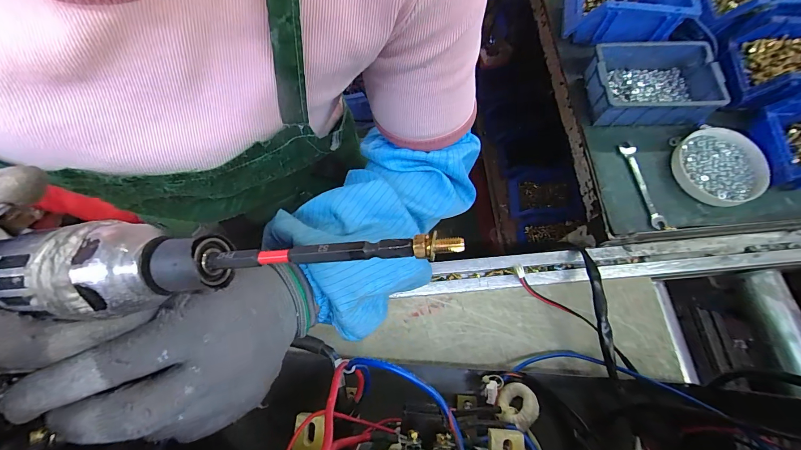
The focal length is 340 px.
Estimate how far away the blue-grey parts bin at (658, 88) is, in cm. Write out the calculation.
Edges: (584, 85), (725, 82)
Real size ≈ 19.3 cm
Size in pixels = √((725 − 584)² + (85 − 82)²) = 141 px
Depth = focal length × real size / size in pixels = 340 × 19.3 / 141 = 46.5 cm
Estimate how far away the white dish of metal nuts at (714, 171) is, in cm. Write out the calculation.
Edges: (670, 166), (768, 166)
Real size ≈ 13.3 cm
Size in pixels = 768 − 670 = 98 px
Depth = focal length × real size / size in pixels = 340 × 13.3 / 98 = 46.1 cm
